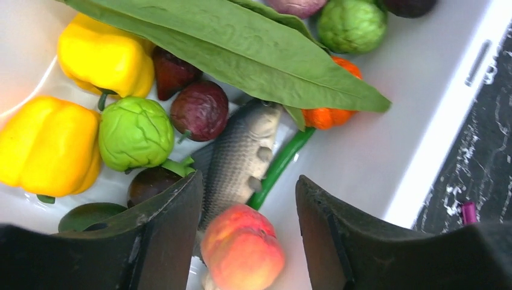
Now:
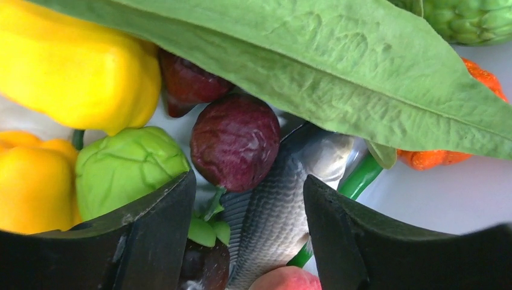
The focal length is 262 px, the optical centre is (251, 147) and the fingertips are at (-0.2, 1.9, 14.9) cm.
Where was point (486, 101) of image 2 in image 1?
[345, 77]
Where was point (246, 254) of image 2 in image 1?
[210, 197]
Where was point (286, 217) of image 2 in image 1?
[235, 163]
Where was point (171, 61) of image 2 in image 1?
[159, 57]
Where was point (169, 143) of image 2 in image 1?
[158, 109]
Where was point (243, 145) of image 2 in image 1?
[201, 104]
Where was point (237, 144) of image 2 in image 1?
[197, 104]
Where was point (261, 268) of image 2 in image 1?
[221, 209]
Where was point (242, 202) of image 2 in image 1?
[206, 156]
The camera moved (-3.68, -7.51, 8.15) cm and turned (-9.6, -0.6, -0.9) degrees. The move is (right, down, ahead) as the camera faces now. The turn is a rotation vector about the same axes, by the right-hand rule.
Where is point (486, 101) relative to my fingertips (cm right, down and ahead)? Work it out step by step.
Match in image 1: (345, 77)
Lens distortion: small
Corrected for the turn = (345, 77) rotated by (9.6, 0.6, 0.9) degrees = (356, 29)
Disparity in x = 356 − 486 = -130 px
Pixels from centre = 356 − 251 = 105 px
Depth = (focal length × move right − pixels from centre × move ahead) / disparity = (262 × (-3.68) − 105 × 8.15) / (-130) = (-964.16 − 855.75) / (-130) = -1819.91 / (-130) = 14.0 cm
Right of the camera ≈ 12.8 cm
Down from the camera ≈ -2.5 cm
From the fingertips = (right, down, depth) − fingertips = (12.8, -2.5, 14.0) − (-0.2, 1.9, 14.9) = (13.0, -4.4, -0.9) cm
Would closing now pinch that exact spot? no
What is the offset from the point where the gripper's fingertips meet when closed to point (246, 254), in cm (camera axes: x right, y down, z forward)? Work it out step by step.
Match in image 1: (210, 197)
Lens distortion: small
Corrected for the turn = (210, 197) rotated by (9.6, 0.6, 0.9) degrees = (213, 152)
Disparity in y = 152 − 254 = -102 px
Pixels from centre = 152 − 147 = 5 px
Depth = (focal length × move down − pixels from centre × move ahead) / disparity = (262 × (-7.51) − 5 × 8.15) / (-102) = (-1967.62 − 40.75) / (-102) = -2008.37 / (-102) = 19.7 cm
Right of the camera = (x − centre x) × depth / focal length = (246 − 251) × 19.7 / 262 = -0.4 cm
Down from the camera = (y − centre y) × depth / focal length = (254 − 147) × 19.7 / 262 = 8.0 cm
From the fingertips = (right, down, depth) − fingertips = (-0.4, 8.0, 19.7) − (-0.2, 1.9, 14.9) = (-0.2, 6.1, 4.8) cm
Would closing now pinch that exact spot? no
